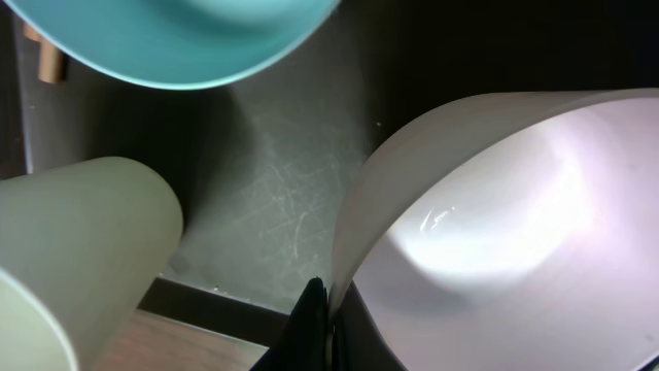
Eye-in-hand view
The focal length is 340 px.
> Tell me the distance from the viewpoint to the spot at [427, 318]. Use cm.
13.9 centimetres
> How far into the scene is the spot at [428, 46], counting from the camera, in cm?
13.1 centimetres
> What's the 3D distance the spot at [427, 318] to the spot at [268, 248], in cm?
8.2 centimetres
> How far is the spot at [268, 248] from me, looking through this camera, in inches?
6.7 inches
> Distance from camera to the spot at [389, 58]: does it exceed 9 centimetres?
yes
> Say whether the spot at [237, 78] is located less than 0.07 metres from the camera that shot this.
no
